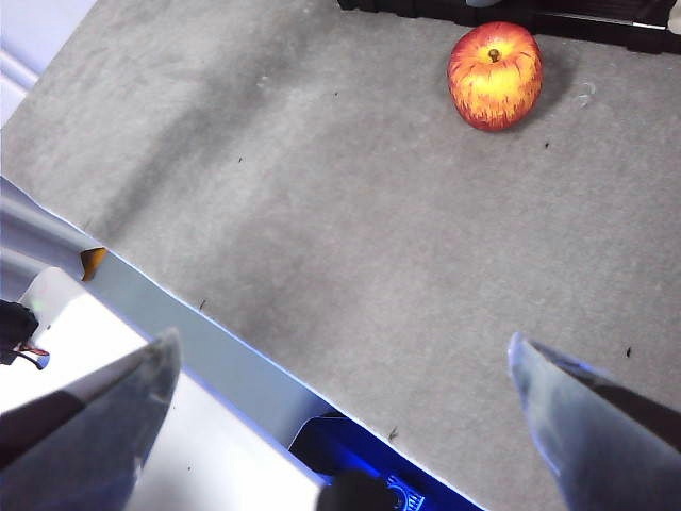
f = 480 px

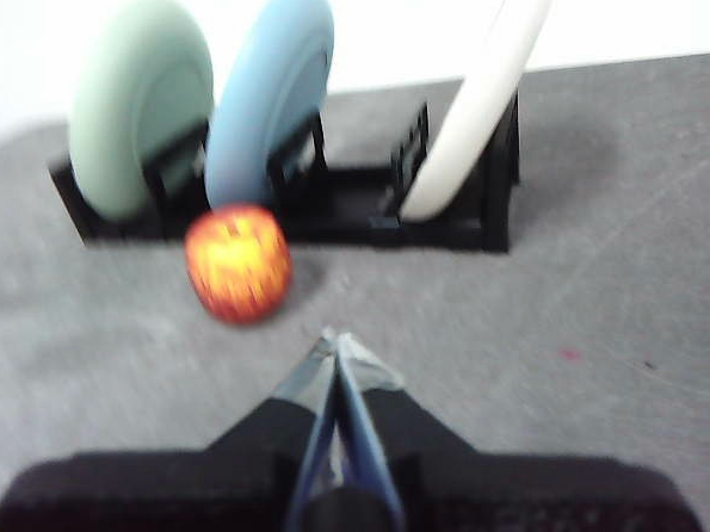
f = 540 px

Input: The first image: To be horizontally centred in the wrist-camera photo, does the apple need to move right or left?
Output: left
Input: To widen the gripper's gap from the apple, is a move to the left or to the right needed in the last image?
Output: right
